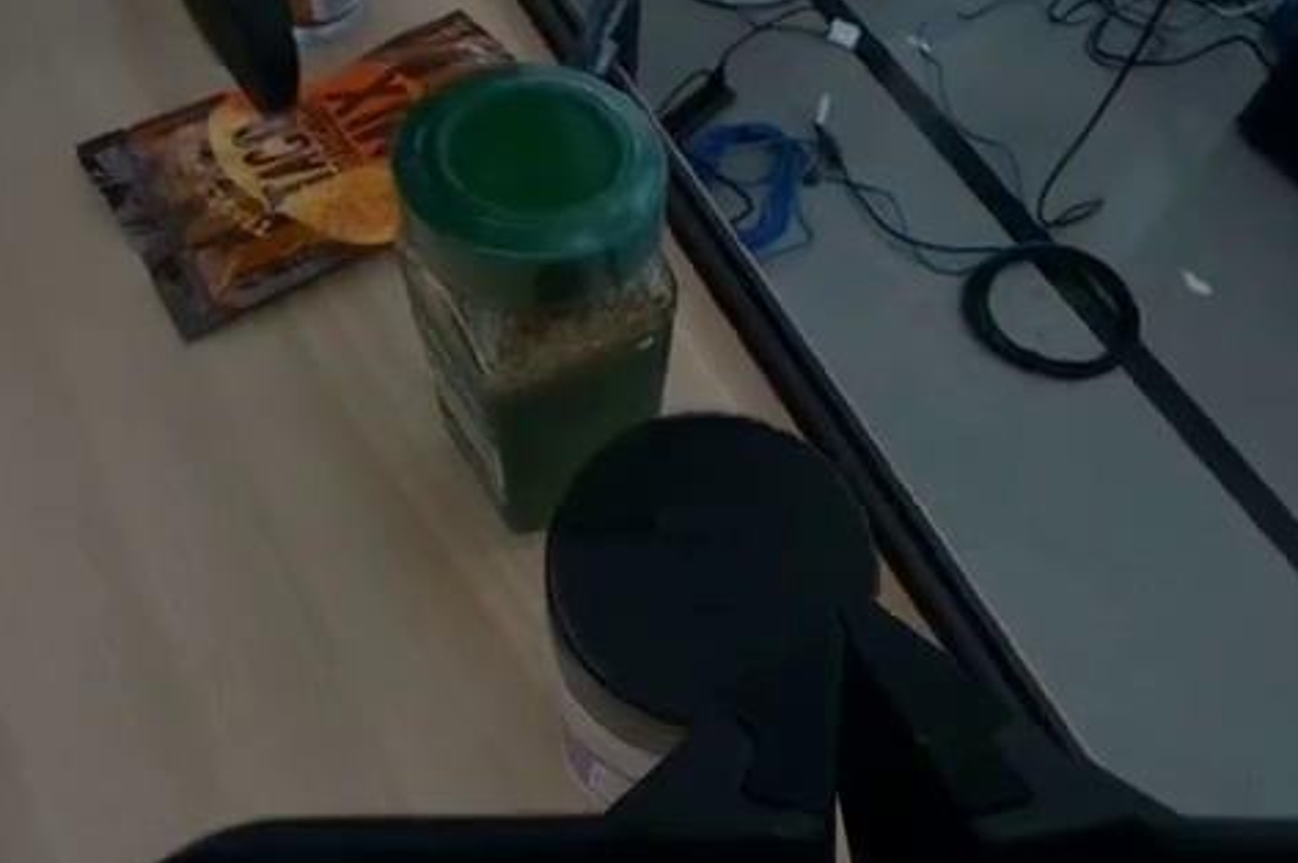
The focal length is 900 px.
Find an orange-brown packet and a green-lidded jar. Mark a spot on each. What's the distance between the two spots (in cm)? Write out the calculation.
Orange-brown packet: at (251, 196), depth: about 25.0 cm
Green-lidded jar: at (532, 180), depth: about 15.0 cm
Difference in the image plane: about 10.7 cm
Depth difference = 25.0 - 15.0 = 10.0 cm
Distance = sqrt(difference in the image plane^2 + depth difference^2) = sqrt(10.7^2 + 10.0^2) = 14.6 cm
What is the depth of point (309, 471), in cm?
22.8
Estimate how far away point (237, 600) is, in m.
0.21
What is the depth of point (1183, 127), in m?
1.80
